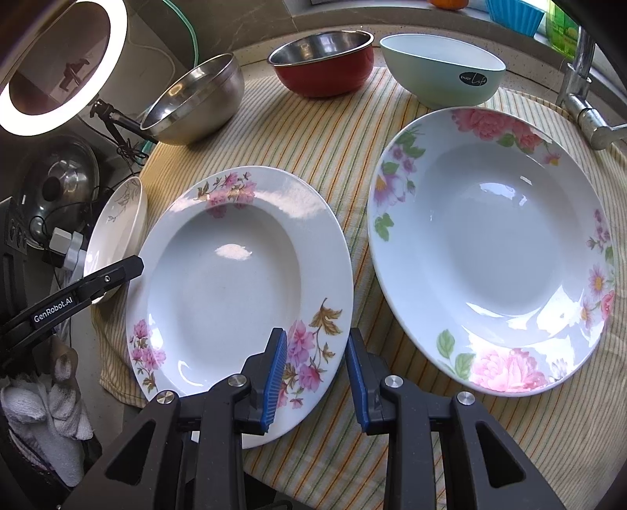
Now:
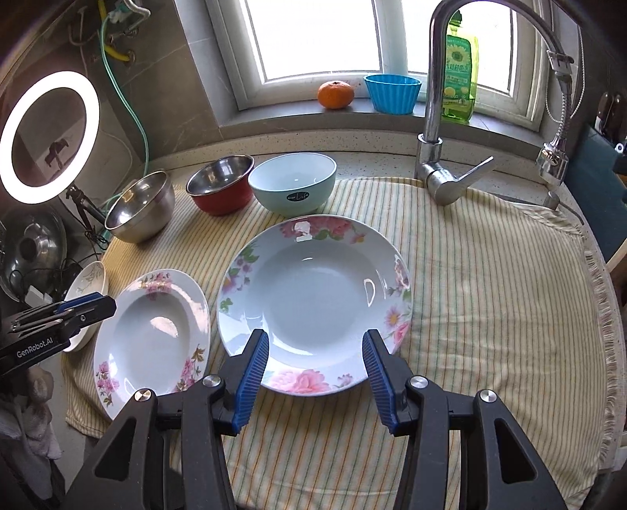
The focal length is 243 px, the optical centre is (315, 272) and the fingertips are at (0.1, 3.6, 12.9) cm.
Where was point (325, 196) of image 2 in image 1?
[492, 92]
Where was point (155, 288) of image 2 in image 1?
[223, 198]
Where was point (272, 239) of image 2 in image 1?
[441, 128]
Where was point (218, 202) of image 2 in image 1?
[322, 78]
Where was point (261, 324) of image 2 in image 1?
[432, 263]
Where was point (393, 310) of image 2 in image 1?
[596, 271]
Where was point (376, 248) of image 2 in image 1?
[573, 180]
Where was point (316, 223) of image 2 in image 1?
[499, 122]
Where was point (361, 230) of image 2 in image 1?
[554, 149]
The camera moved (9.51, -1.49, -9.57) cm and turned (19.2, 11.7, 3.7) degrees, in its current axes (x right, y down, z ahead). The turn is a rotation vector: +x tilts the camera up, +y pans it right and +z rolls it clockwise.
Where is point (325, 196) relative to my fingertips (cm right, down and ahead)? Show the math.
Same point in image 1: (492, 92)
Lens distortion: too large to triangulate
Depth ≈ 27.4 cm
Right of the camera ≈ 1.2 cm
Down from the camera ≈ -8.9 cm
Offset = (right, down, depth) - fingertips = (1.2, -8.9, 27.4) - (0.1, 3.6, 12.9) = (1.1, -12.5, 14.5) cm
Would the fingertips close on that exact spot? no
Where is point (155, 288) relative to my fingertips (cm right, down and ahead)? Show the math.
Same point in image 1: (223, 198)
Lens distortion: too large to triangulate
Depth ≈ 25.9 cm
Right of the camera ≈ -20.3 cm
Down from the camera ≈ 2.0 cm
Offset = (right, down, depth) - fingertips = (-20.3, 2.0, 25.9) - (0.1, 3.6, 12.9) = (-20.4, -1.6, 13.0) cm
Would the fingertips close on that exact spot? no
